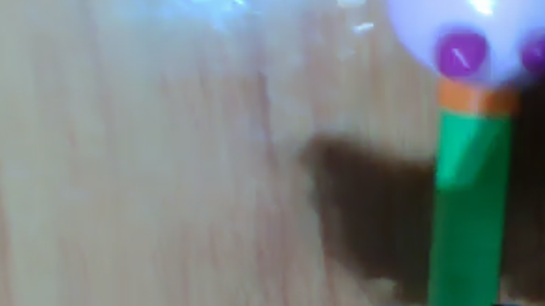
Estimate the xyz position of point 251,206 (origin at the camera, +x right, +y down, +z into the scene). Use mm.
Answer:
(-7, 16, 262)

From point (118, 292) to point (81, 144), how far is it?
50 millimetres

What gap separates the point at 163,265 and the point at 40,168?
49 millimetres

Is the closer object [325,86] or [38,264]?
[325,86]

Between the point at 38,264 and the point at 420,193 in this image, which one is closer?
the point at 420,193

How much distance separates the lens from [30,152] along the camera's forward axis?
264 mm

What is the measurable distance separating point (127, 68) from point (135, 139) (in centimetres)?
2.2

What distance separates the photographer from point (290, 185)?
25.8 centimetres

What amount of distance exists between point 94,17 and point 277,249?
8.9cm

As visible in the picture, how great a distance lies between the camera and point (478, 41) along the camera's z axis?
0.16 meters

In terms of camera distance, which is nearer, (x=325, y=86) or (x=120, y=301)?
(x=325, y=86)

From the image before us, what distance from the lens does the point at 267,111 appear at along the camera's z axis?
25.2 cm

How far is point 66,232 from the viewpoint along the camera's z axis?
0.888ft

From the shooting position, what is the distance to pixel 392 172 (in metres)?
0.25

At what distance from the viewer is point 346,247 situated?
263 mm

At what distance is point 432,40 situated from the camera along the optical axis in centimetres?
17.0

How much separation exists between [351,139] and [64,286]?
0.10m

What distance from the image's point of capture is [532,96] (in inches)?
9.53

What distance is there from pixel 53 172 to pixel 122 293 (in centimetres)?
4.5

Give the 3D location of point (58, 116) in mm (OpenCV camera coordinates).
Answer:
(-65, -11, 259)

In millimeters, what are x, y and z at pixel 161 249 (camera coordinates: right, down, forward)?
(-35, 30, 269)
